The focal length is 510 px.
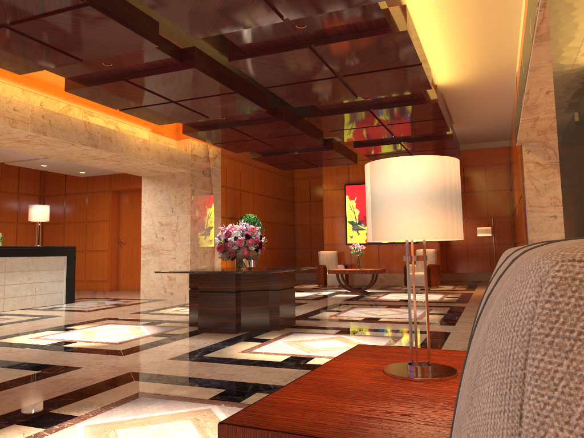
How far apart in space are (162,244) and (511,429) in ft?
37.3

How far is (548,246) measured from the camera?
34 cm

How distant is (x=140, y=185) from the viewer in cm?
1320

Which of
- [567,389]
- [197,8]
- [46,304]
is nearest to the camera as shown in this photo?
[567,389]

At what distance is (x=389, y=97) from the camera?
8.05 meters

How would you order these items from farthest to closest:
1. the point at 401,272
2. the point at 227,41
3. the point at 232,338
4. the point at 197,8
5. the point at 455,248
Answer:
the point at 455,248 → the point at 401,272 → the point at 227,41 → the point at 232,338 → the point at 197,8

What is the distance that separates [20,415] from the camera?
307cm

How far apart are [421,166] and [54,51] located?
17.7ft

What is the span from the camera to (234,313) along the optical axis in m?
6.02

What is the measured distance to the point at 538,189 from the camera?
332 inches

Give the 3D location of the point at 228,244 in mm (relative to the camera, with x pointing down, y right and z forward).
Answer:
(591, -825, 6555)

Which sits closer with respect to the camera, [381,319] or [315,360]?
[315,360]

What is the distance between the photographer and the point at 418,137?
10911mm

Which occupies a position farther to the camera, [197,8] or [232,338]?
[232,338]

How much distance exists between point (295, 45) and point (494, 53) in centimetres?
422

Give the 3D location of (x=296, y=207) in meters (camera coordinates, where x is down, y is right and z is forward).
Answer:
(0.32, 0.15, 17.51)

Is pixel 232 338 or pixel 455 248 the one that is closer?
pixel 232 338

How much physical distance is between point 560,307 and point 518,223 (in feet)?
38.0

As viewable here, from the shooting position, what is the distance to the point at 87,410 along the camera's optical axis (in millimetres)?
3137

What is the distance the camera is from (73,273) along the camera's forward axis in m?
10.3

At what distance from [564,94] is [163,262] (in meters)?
9.68

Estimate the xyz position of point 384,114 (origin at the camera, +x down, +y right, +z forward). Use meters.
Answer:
(-1.45, 1.58, 8.68)

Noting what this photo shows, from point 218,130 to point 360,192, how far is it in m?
5.94
